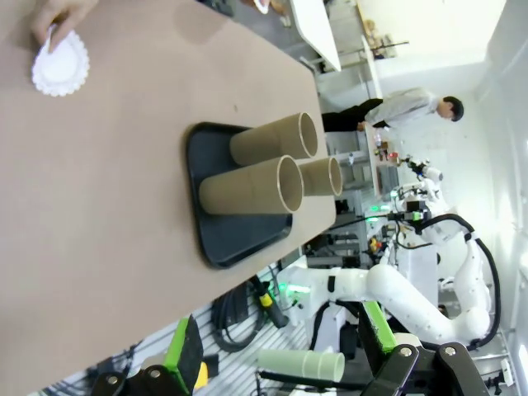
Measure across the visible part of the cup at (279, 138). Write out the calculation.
Actual span: about 16.9 cm
Endpoints: (230, 144), (316, 134)
Span in pixels = sqrt((316 - 230)^2 + (144 - 134)^2) = 87 px
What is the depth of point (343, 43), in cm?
373.2
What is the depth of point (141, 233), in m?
0.39
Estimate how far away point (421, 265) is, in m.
2.23
